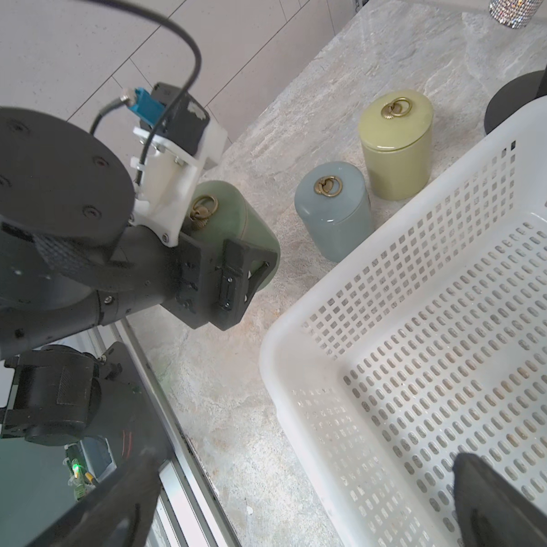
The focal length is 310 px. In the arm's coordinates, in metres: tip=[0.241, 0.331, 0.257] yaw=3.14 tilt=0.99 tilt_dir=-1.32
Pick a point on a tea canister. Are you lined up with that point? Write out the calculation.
Tea canister: pixel (242, 222)
Spot straight below the gripper: (393, 459)
Gap right in the image ~ -0.080 m
Gap up in the image ~ 0.157 m
Image right, in the arm's axes = (cos(yaw), sin(yaw)) = (cos(3.14), sin(3.14)) = (-1.000, 0.002)
Image up, in the arm's axes = (-sin(yaw), cos(yaw)) = (-0.002, -1.000)
Move = gap right * image right + gap up * image up = -0.080 * (-1.000, 0.002) + 0.157 * (-0.002, -1.000) = (0.080, -0.157) m
Target = tip + move = (0.241, 0.331) + (0.080, -0.157) = (0.321, 0.174) m
Distance to move = sqrt(0.080**2 + (-0.157)**2) = 0.176 m
Lined up (within 0.02 m)? 0.176 >= 0.02, so no
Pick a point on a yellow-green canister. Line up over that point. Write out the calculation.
Yellow-green canister: pixel (396, 147)
Spot straight below the gripper: (393, 459)
Gap right in the image ~ 0.047 m
Gap up in the image ~ 0.271 m
Image right, in the arm's axes = (cos(yaw), sin(yaw)) = (cos(3.14), sin(3.14)) = (-1.000, 0.002)
Image up, in the arm's axes = (-sin(yaw), cos(yaw)) = (-0.002, -1.000)
Move = gap right * image right + gap up * image up = 0.047 * (-1.000, 0.002) + 0.271 * (-0.002, -1.000) = (-0.048, -0.271) m
Target = tip + move = (0.241, 0.331) + (-0.048, -0.271) = (0.193, 0.060) m
Distance to move = sqrt((-0.048)**2 + (-0.271)**2) = 0.275 m
Lined up already (within 0.02 m)? 0.275 >= 0.02, so no
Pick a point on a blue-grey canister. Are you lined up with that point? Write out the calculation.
Blue-grey canister: pixel (332, 213)
Spot straight below the gripper: (393, 459)
Gap right in the image ~ -0.025 m
Gap up in the image ~ 0.210 m
Image right, in the arm's axes = (cos(yaw), sin(yaw)) = (cos(3.14), sin(3.14)) = (-1.000, 0.002)
Image up, in the arm's axes = (-sin(yaw), cos(yaw)) = (-0.002, -1.000)
Move = gap right * image right + gap up * image up = -0.025 * (-1.000, 0.002) + 0.210 * (-0.002, -1.000) = (0.025, -0.210) m
Target = tip + move = (0.241, 0.331) + (0.025, -0.210) = (0.266, 0.121) m
Distance to move = sqrt(0.025**2 + (-0.210)**2) = 0.211 m
Lined up (within 0.02 m)? 0.211 >= 0.02, so no
